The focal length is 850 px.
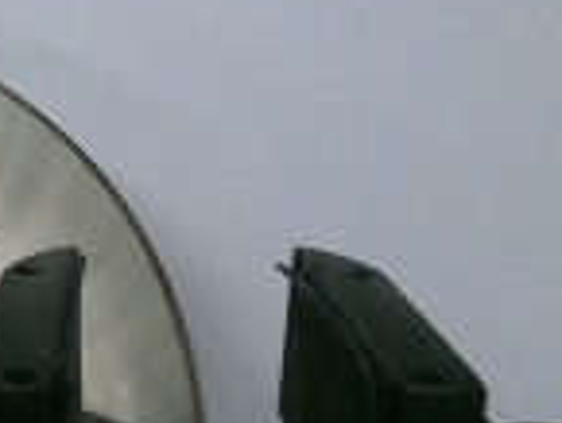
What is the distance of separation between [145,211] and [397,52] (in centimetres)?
8.2

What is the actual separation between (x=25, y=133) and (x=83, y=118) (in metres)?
0.041

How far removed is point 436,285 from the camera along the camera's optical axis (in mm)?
195

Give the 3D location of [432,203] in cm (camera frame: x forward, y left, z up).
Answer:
(20.7, -3.4, 0.1)

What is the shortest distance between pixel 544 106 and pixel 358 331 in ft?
0.522

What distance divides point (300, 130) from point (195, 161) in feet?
0.090

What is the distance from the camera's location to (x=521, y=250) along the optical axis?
20.5 centimetres

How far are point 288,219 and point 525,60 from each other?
0.271 feet

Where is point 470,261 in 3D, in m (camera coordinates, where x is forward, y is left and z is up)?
(0.201, -0.041, -0.012)

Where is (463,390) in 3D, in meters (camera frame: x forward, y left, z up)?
(0.076, -0.015, -0.016)

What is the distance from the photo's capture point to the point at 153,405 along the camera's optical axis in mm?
137

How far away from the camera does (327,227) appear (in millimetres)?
197

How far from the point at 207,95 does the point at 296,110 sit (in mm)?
22

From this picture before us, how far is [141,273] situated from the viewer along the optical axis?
0.144m

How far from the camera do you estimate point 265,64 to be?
0.714 ft

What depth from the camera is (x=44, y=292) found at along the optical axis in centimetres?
8.7

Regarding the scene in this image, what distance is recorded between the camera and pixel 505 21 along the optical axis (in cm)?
24.3

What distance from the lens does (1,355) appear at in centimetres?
7.4
